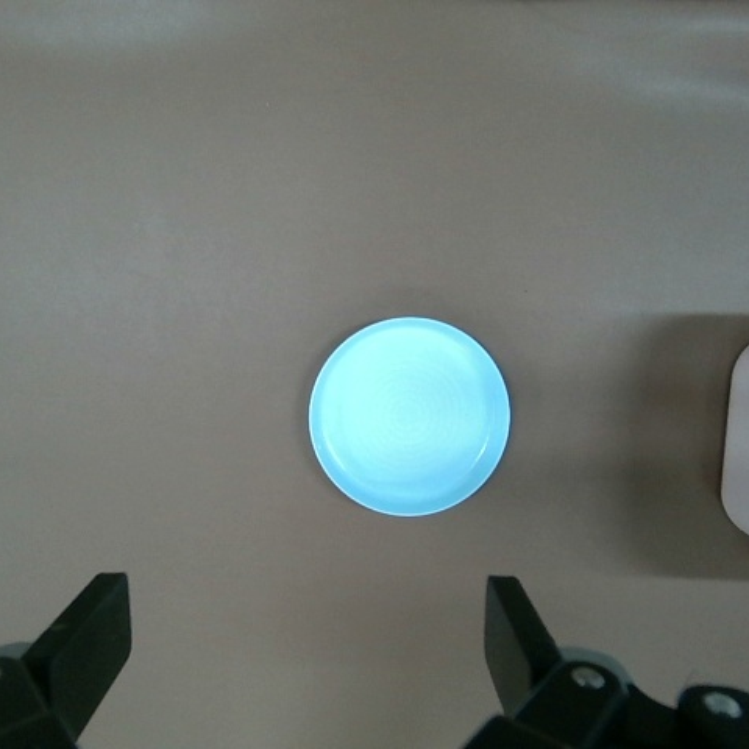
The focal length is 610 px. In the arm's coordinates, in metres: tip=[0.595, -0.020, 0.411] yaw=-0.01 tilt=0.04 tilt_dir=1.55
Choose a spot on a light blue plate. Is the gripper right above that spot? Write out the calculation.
Light blue plate: at (411, 401)
Going straight down, the gripper lands at: (335, 424)
Offset right in the picture: about 0.073 m
Offset up in the picture: about 0.020 m
Picture right, in the arm's axes = (cos(yaw), sin(yaw)) = (cos(-0.01), sin(-0.01)) = (1.000, -0.010)
Picture up, in the arm's axes = (-sin(yaw), cos(yaw)) = (0.010, 1.000)
Move = offset right * picture right + offset up * picture up = 0.073 * (1.000, -0.010) + 0.020 * (0.010, 1.000) = (0.073, 0.019) m
New position = tip + move = (0.595, -0.020) + (0.073, 0.019) = (0.668, -0.001) m
Length of the move = sqrt(0.073^2 + 0.019^2) = 0.075 m
Lined up (within 0.02 m)? 0.075 >= 0.02, so no
